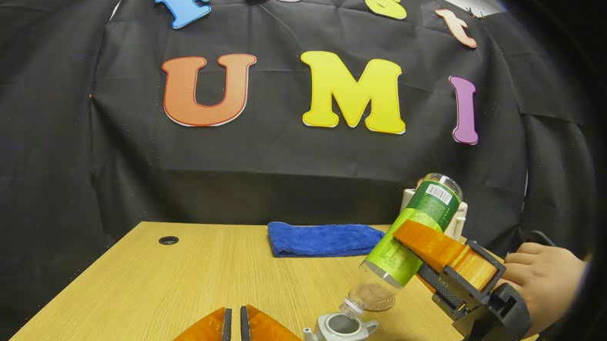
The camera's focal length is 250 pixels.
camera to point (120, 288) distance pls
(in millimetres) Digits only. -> 275
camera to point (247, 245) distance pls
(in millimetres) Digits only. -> 559
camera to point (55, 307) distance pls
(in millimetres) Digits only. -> 158
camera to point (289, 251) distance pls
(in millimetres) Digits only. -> 520
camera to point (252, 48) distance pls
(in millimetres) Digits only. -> 716
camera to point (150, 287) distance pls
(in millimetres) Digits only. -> 305
